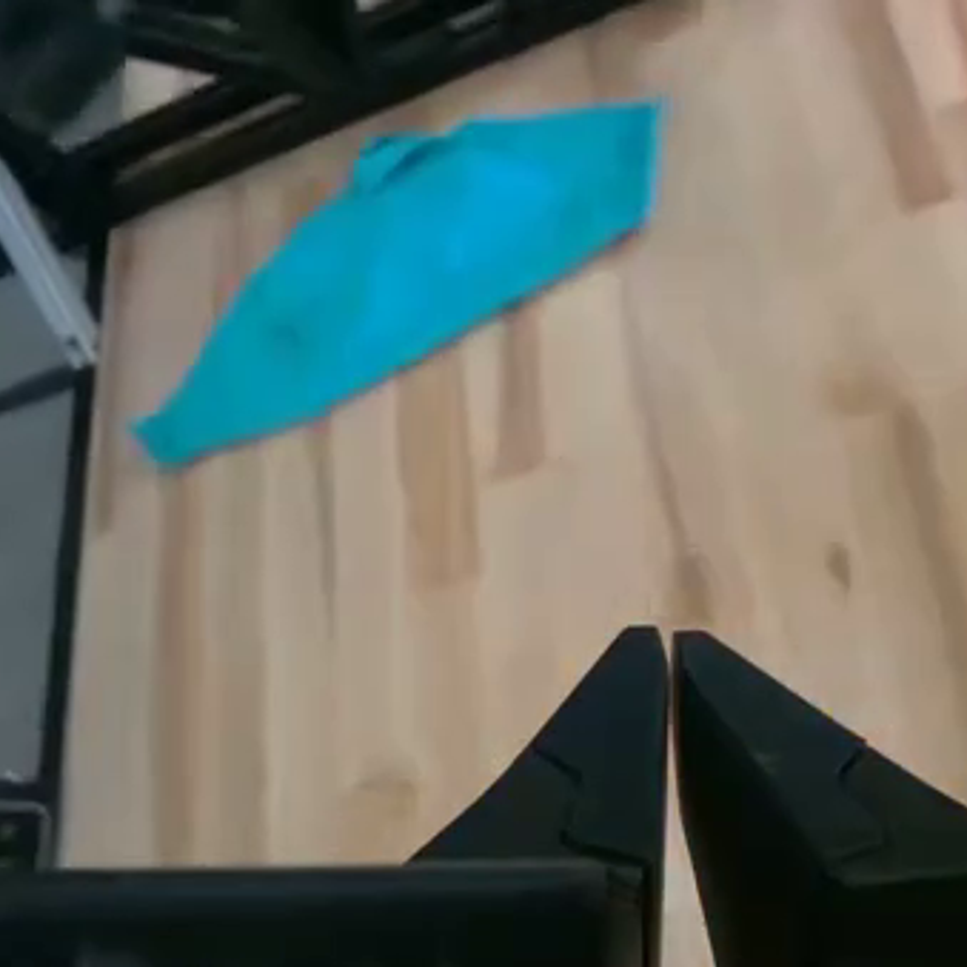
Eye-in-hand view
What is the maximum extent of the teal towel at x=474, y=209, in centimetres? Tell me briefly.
Tip to tip, the teal towel at x=474, y=209 measures about 31.6 centimetres.

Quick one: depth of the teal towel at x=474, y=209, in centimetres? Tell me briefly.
The teal towel at x=474, y=209 lies at roughly 53.2 centimetres from the camera.

